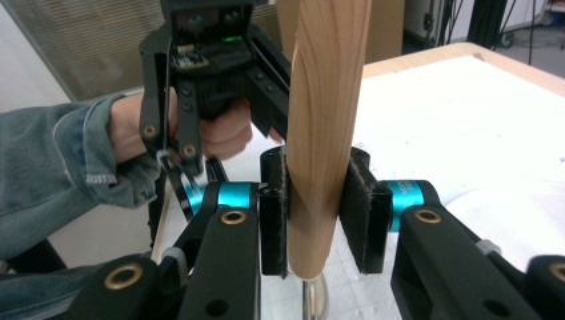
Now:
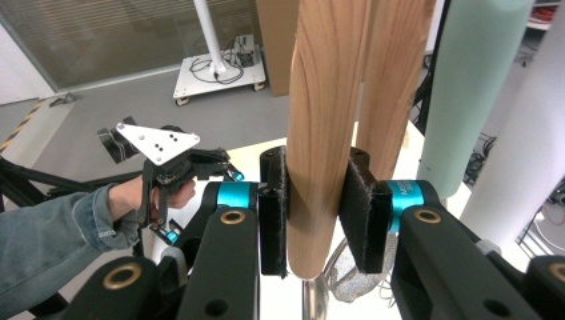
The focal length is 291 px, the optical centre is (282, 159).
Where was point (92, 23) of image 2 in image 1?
[111, 33]
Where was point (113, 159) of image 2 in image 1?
hidden
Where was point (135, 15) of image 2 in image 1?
[153, 24]
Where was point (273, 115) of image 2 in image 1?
hidden
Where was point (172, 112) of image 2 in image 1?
hidden
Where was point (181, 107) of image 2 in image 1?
hidden
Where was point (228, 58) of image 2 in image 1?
hidden
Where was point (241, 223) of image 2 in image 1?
on the gripper
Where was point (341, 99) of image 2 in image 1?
moved
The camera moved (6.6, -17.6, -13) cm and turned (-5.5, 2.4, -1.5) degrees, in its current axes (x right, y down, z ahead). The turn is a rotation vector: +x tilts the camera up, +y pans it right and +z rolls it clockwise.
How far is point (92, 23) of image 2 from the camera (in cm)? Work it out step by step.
In image 1: (111, 33)
Lens distortion: small
Corrected for the turn = (111, 33) rotated by (5.5, -2.4, 1.5) degrees = (89, -11)
Parallax in y = -11 − 23 = -34 px
Pixels from centre = -11 − 159 = -170 px
Depth = (focal length × move down − pixels from centre × move ahead) / parallax = (291 × (-17.6) − (-170) × (-13)) / (-34) = (-5121.6 − 2210) / (-34) = -7331.6 / (-34) = 215.6 cm
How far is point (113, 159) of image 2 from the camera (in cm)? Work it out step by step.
In image 1: hidden, so can't triangulate
Estimated depth ≈ 170.4 cm
